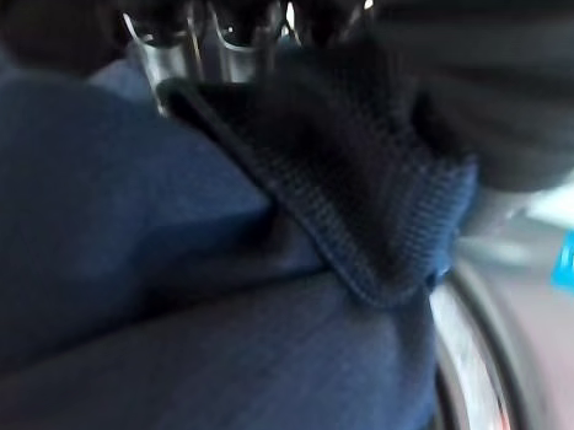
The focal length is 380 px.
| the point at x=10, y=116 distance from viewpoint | 6.3 cm. |
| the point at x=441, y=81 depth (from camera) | 6.6 cm. |
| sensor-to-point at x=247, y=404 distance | 5.5 cm. |
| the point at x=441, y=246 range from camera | 7.0 cm. |
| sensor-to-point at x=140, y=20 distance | 8.1 cm. |
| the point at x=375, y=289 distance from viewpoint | 6.7 cm. |
